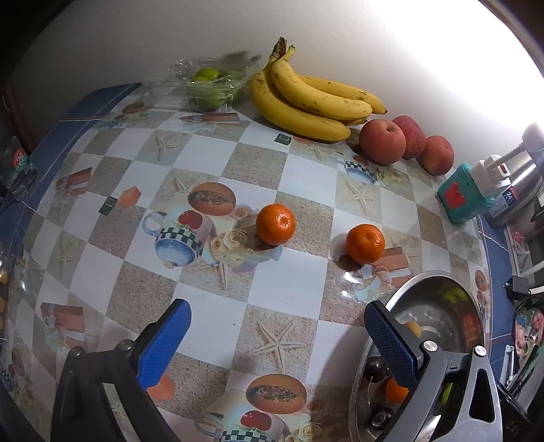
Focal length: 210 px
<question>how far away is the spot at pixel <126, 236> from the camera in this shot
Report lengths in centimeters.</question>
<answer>18.2 cm.</answer>
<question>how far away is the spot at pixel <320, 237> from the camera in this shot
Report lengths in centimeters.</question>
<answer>21.5 cm.</answer>
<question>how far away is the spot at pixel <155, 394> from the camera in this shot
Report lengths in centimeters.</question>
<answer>12.5 cm.</answer>
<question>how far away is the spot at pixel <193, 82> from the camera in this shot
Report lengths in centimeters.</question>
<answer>23.1 cm.</answer>
